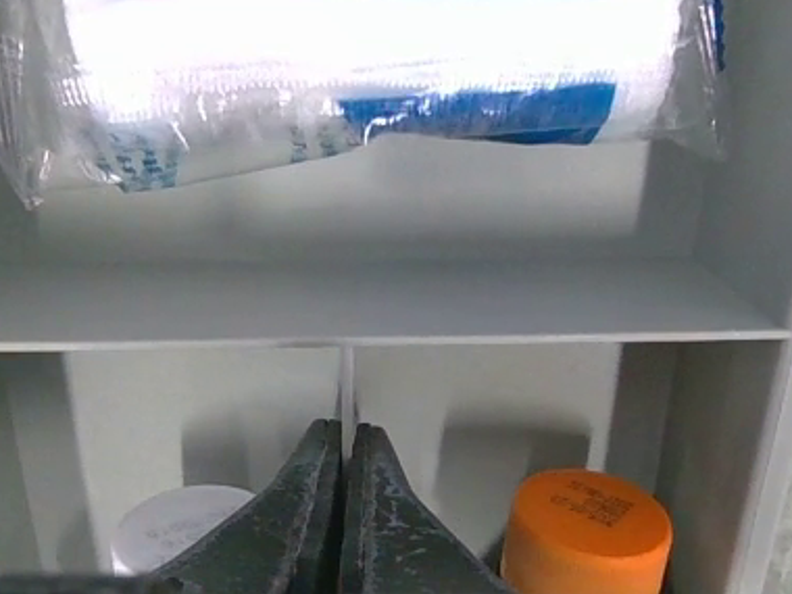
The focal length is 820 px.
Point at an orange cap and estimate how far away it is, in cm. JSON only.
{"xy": [586, 532], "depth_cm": 13.7}
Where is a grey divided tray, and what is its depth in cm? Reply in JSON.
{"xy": [609, 307], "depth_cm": 13.1}
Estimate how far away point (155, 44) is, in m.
0.103
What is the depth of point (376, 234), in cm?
14.7
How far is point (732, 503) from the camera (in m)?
0.141
